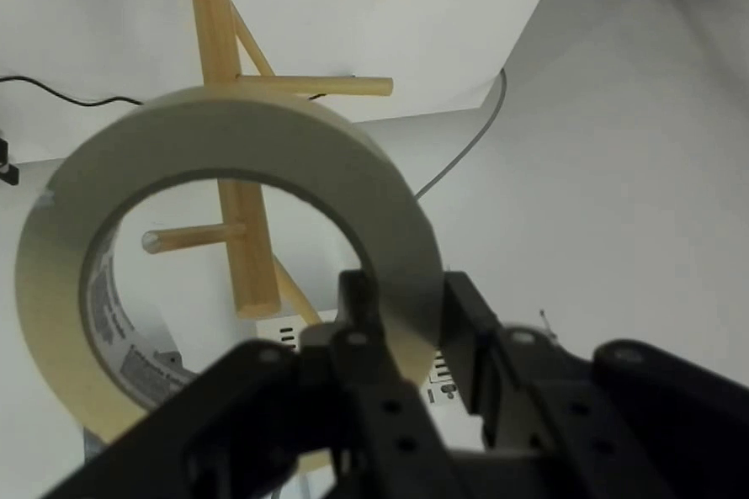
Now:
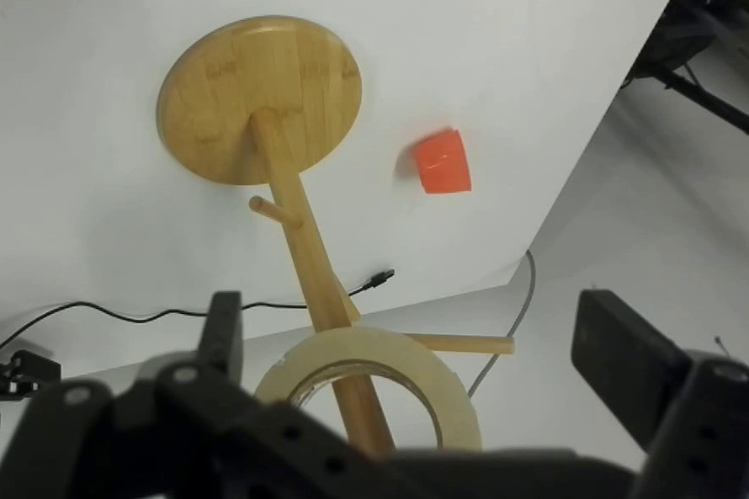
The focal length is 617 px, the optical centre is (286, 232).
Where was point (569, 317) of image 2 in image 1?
[539, 150]
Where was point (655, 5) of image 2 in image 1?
out of view
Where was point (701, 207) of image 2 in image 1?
[709, 49]
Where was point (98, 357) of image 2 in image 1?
[49, 141]
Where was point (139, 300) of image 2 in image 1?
[83, 82]
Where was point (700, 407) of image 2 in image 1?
on the gripper
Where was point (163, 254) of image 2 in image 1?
[101, 28]
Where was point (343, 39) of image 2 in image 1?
out of view
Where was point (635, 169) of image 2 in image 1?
[649, 3]
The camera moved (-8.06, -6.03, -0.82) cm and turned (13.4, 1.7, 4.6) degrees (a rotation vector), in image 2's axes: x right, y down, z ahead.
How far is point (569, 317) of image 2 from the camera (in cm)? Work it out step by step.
In image 1: (539, 150)
Lens distortion: small
Without the rotation = (539, 150) rotated by (-13.4, -1.7, -4.6) degrees = (515, 276)
Shift in x = 515 − 569 = -54 px
Pixels from centre = 515 − 286 = 229 px
Depth = (focal length × move right − pixels from centre × move ahead) / shift = (617 × (-8.06) − 229 × (-0.82)) / (-54) = (-4973.02 − (-187.78)) / (-54) = -4785.24 / (-54) = 88.6 cm
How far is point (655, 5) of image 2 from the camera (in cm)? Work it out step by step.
In image 1: out of view, so can't triangulate
Depth by eye ≈ 51.9 cm
